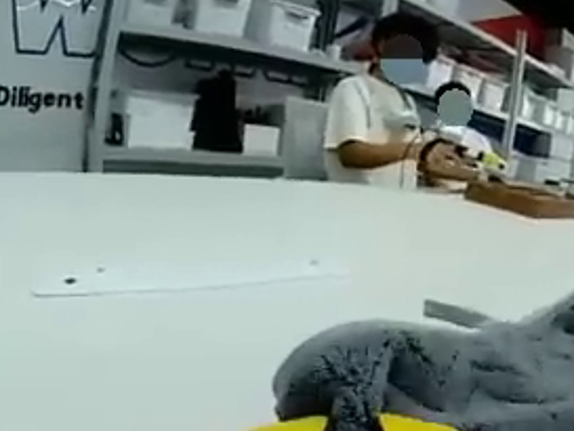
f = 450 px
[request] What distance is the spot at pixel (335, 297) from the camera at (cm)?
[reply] 35.6
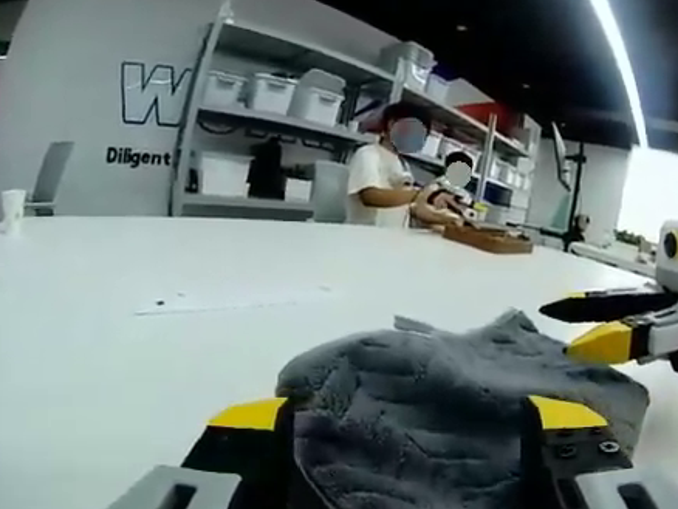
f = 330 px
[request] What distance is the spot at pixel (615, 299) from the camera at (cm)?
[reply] 22.1
